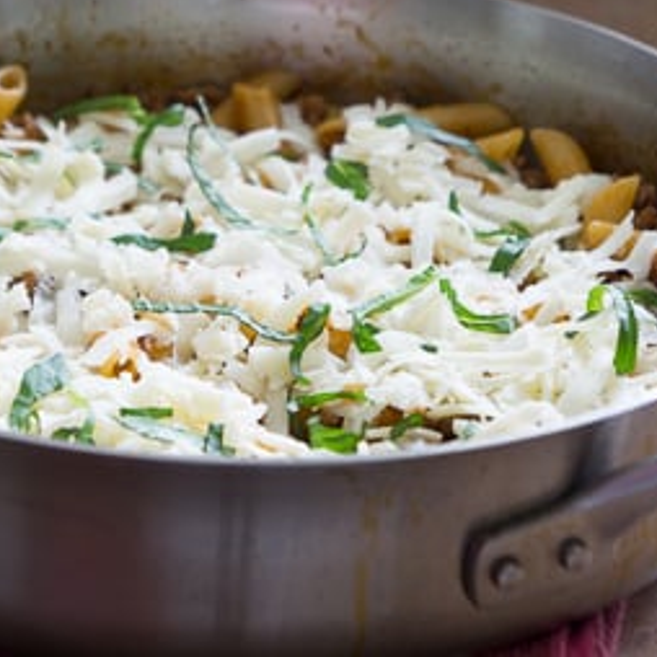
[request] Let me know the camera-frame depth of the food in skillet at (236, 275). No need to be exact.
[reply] 80 cm
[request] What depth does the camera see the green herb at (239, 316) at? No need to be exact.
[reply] 77 cm
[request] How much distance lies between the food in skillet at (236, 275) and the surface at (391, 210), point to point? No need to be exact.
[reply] 6 cm
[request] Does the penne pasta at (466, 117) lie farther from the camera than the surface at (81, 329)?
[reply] Yes
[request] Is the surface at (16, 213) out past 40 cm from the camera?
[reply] Yes
